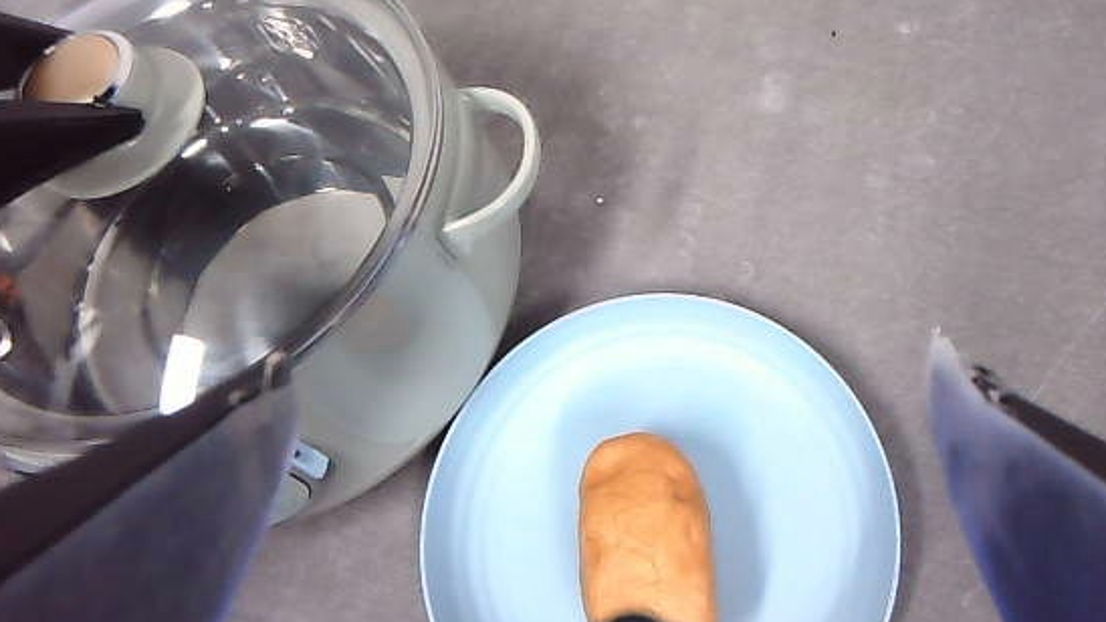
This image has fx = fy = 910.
Query: Sweeping your eyes across from the left edge, would the lid @ x=223, y=211 be seen before or after the midpoint?
Result: before
Query: Would a gripper entering from the right border of the photo reach the lid @ x=223, y=211 sooner than one entering from the left border?
Result: no
Query: In standard image coordinates, where y grows downward, which of the lid @ x=223, y=211 or the potato @ x=644, y=530 has the larger y value?
Result: the potato
